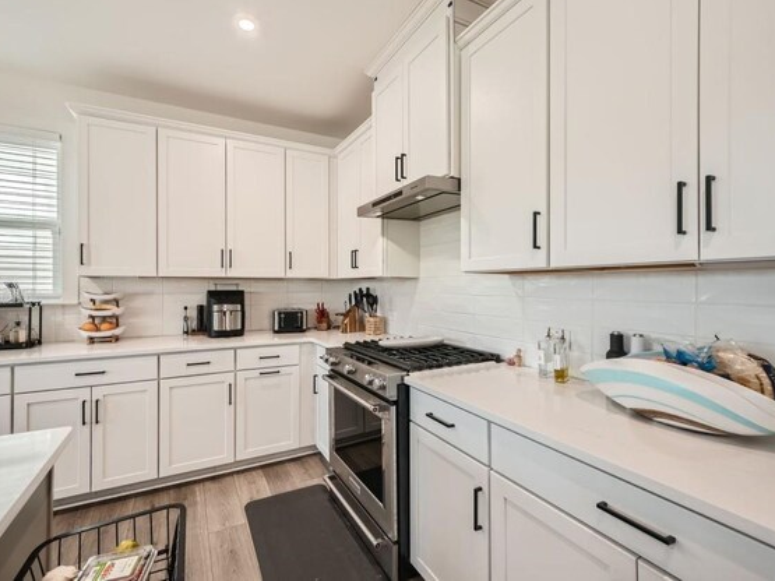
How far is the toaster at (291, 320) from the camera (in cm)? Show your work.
Edge pixels: (272, 320), (307, 320)
True size ≈ 29.9 cm
Apparent size = 307 − 272 = 35 px
Focal length ≈ 360 px
Distance = focal length × true size ÷ apparent size = 360 × 29.9 ÷ 35 = 307.5 cm
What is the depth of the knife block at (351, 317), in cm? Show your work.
Edge pixels: (353, 305), (352, 332)
True size ≈ 24.0 cm
Apparent size = √((353 − 352)² + (332 − 305)²) = 27 px
Distance = focal length × true size ÷ apparent size = 360 × 24.0 ÷ 27 = 320.0 cm
